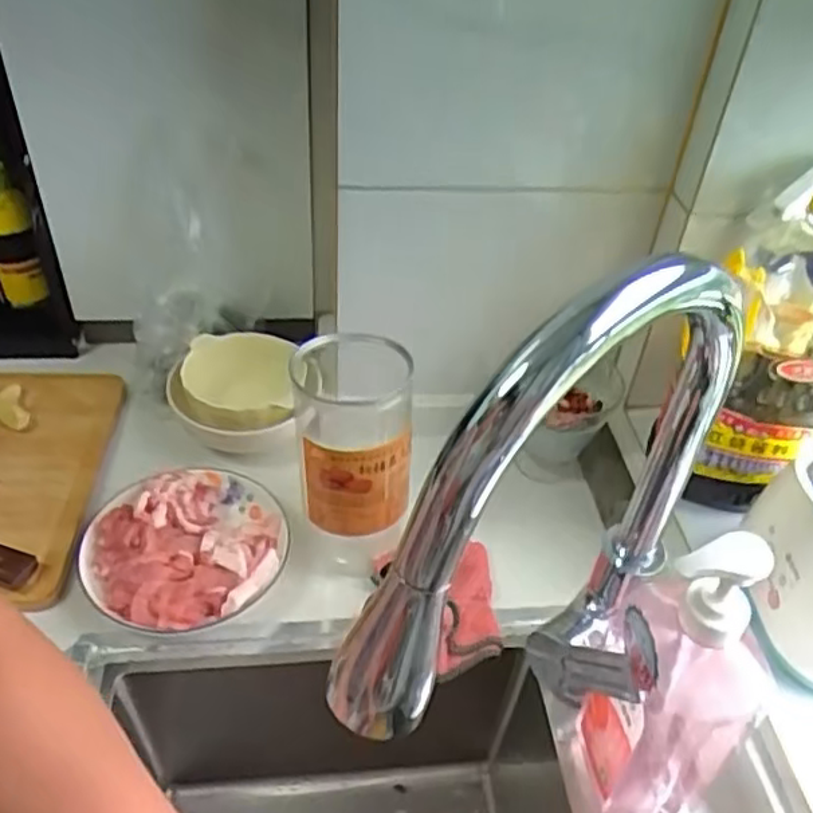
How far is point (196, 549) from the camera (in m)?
0.667
